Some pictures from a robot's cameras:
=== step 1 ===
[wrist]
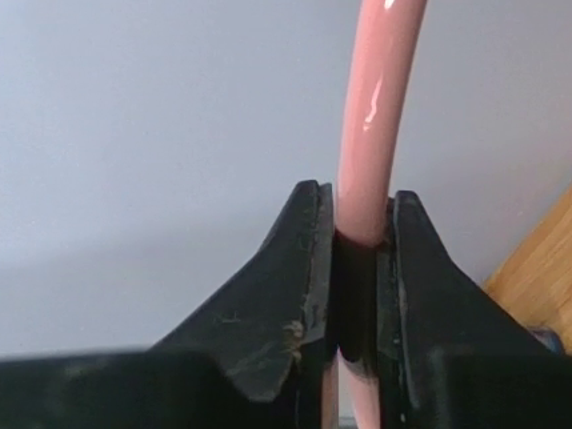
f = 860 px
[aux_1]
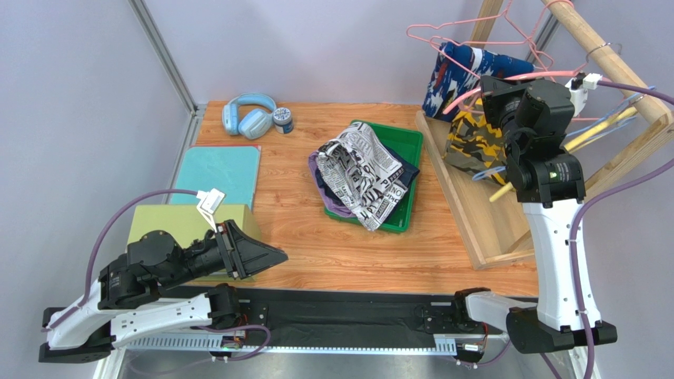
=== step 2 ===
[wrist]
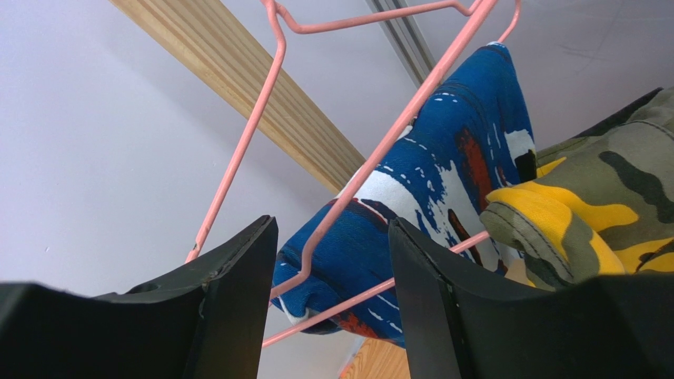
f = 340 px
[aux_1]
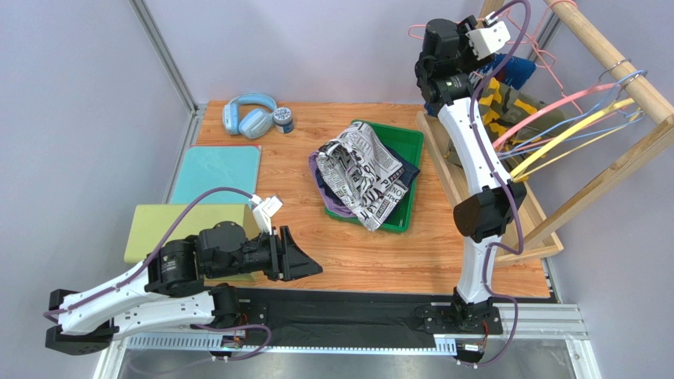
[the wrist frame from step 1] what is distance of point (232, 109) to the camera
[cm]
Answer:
about 71.4 cm
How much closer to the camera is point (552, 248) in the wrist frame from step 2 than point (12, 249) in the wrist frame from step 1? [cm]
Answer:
64.8 cm
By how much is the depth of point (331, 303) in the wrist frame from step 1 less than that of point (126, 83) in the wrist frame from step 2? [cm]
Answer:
18.9 cm
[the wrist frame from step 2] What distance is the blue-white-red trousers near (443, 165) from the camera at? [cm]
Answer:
about 24.0 cm
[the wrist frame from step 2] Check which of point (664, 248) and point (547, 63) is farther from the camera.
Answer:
point (547, 63)
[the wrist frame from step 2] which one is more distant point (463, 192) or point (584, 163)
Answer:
point (463, 192)
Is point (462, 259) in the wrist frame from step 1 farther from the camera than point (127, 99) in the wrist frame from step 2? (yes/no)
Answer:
yes
